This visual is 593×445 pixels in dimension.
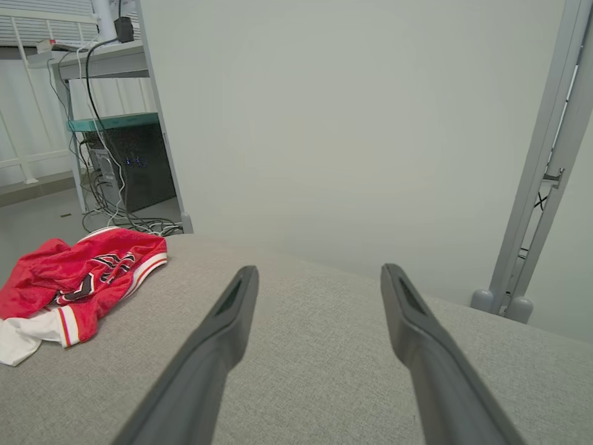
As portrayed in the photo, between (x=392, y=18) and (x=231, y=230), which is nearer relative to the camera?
(x=392, y=18)

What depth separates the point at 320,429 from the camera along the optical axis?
227 millimetres

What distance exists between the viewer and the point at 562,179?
0.485m

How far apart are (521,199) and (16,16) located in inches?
120.17

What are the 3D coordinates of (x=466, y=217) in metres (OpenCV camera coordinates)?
(0.336, -0.010, 0.587)

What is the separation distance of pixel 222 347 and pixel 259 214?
0.845 m

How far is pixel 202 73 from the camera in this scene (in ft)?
2.783

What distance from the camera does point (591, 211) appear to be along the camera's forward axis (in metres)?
0.473

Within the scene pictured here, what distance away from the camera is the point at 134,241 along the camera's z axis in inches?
19.15

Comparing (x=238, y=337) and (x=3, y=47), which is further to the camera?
(x=3, y=47)

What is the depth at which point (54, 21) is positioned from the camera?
237.0cm

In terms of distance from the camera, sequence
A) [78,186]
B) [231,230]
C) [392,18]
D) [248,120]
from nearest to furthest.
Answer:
[392,18] → [248,120] → [231,230] → [78,186]

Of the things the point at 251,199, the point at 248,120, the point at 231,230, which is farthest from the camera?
the point at 231,230

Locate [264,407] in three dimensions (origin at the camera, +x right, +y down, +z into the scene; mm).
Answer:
(-28, 157, 248)

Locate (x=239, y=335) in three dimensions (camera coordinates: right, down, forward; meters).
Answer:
(-0.016, 0.031, 0.081)

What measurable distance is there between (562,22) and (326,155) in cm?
45.5

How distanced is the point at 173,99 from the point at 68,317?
2.498ft

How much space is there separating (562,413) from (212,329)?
316 millimetres

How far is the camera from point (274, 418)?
238 mm

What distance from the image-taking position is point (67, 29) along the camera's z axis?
245.2 cm

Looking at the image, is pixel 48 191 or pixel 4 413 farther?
pixel 48 191

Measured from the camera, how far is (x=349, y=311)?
1.203 ft

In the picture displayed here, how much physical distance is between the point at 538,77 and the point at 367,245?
17.58 inches
